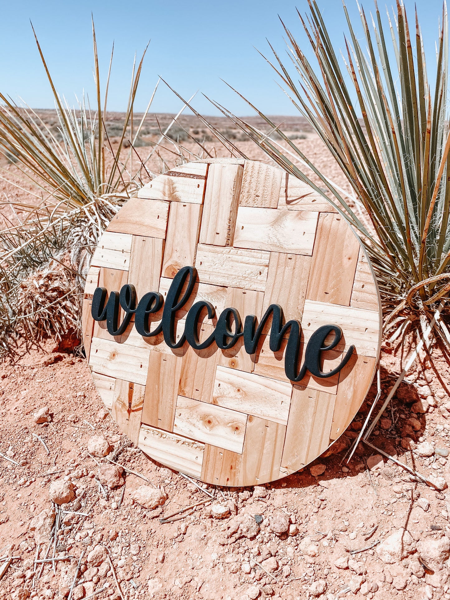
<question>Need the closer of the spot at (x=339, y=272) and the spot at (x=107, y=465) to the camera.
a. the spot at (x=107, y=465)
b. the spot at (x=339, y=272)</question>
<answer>b</answer>
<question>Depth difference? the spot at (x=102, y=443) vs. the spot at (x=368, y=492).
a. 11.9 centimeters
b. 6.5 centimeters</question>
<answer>a</answer>
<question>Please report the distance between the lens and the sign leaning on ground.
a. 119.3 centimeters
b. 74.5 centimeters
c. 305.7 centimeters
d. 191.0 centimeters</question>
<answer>b</answer>
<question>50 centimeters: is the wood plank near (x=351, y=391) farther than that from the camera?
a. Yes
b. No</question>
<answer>a</answer>
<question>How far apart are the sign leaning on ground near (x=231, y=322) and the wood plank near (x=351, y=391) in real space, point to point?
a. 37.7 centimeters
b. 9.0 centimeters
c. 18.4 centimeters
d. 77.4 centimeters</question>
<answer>c</answer>
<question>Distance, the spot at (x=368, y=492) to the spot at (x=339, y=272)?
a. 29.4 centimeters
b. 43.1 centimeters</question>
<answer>a</answer>
